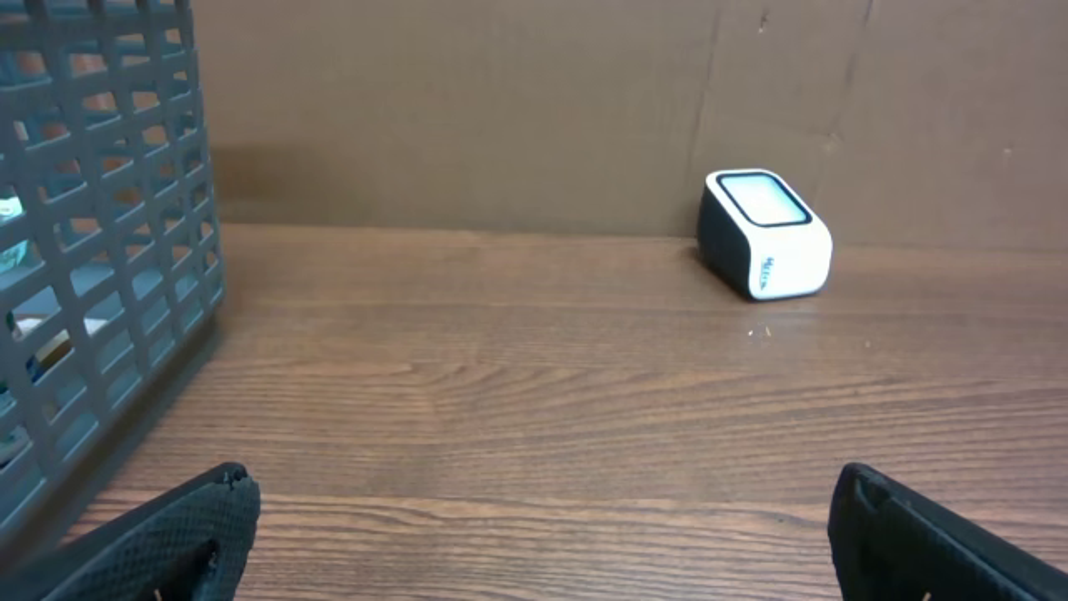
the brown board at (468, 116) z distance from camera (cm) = 56.7
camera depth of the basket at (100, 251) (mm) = 275
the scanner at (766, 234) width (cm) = 12.1
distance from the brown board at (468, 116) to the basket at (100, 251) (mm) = 370
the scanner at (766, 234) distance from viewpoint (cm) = 48.0
